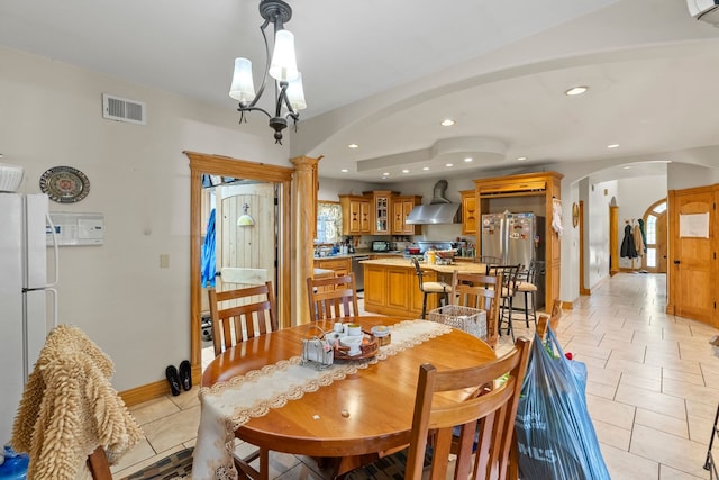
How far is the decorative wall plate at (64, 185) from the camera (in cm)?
244.1
